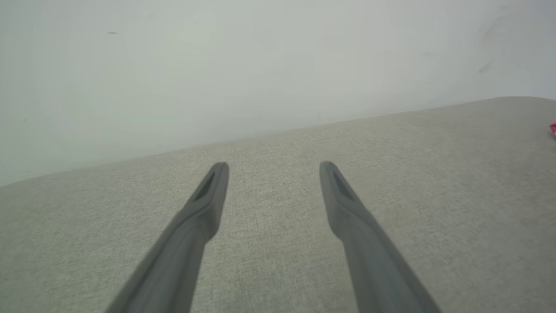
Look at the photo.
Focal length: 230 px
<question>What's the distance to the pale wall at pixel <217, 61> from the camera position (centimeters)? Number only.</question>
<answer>44.2</answer>
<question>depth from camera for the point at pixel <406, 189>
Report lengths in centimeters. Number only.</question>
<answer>21.8</answer>
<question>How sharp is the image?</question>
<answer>Slightly soft and hazy.</answer>
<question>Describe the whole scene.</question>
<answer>Two grey gripper fingers reach up from the bottom of the view over a plain, speckled grey-beige surface. A pale wall with a few faint marks fills the background. A small bit of something red shows at the right edge.</answer>
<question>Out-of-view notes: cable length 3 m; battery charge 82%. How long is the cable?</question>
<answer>The cable is 3 m long.</answer>
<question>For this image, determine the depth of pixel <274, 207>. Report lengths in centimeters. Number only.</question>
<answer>21.4</answer>
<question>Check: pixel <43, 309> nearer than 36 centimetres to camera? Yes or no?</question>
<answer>Yes.</answer>
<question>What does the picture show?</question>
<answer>It shows two open grey gripper fingers in front of a mostly bare greyish surface, with a pale wall behind.</answer>
